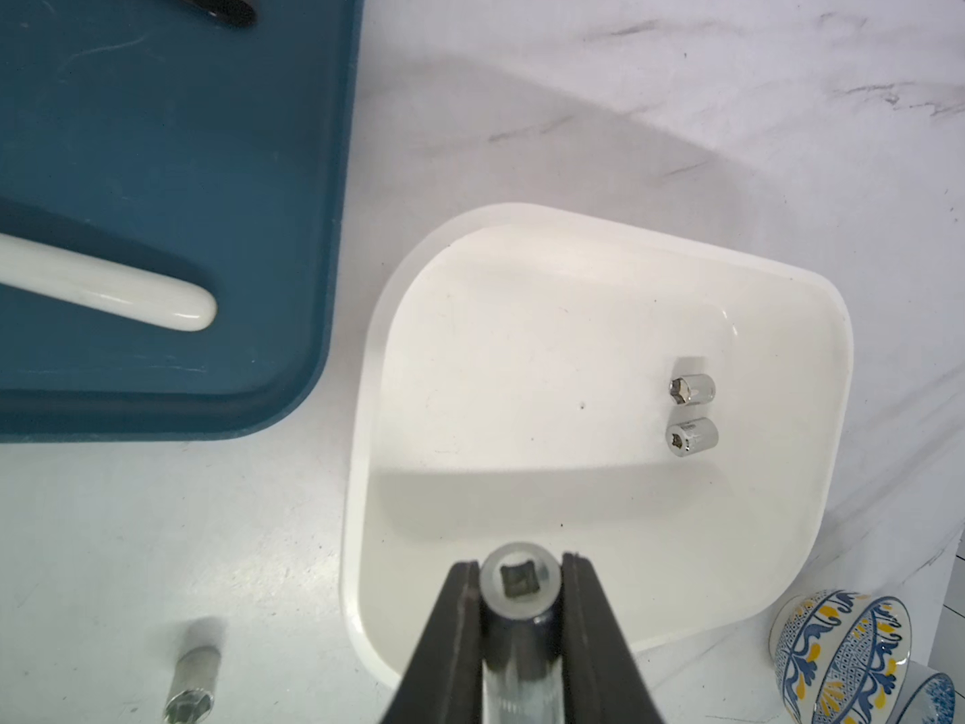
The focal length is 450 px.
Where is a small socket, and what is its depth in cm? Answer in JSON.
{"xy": [694, 435], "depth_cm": 26.2}
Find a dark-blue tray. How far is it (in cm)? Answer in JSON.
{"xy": [59, 109], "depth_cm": 14.1}
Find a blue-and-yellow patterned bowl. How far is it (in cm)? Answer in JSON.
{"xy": [842, 635], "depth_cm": 30.2}
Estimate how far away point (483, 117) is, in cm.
19.9
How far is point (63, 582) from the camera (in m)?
0.16
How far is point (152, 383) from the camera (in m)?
0.16
